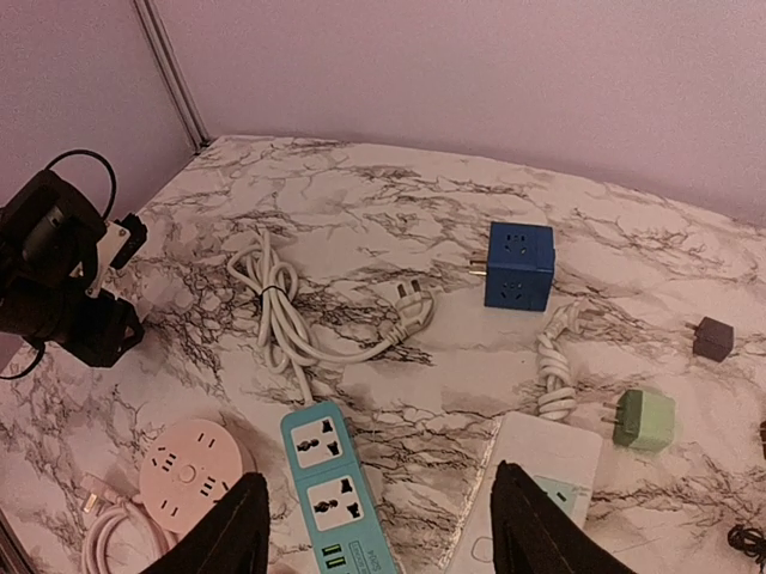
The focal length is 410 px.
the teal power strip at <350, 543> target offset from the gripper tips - 2 cm to the left / 17 cm down / 8 cm forward.
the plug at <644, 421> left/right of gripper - Right.
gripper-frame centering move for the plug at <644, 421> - 20 cm to the right / 12 cm down.
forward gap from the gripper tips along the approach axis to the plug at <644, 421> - 12 cm.
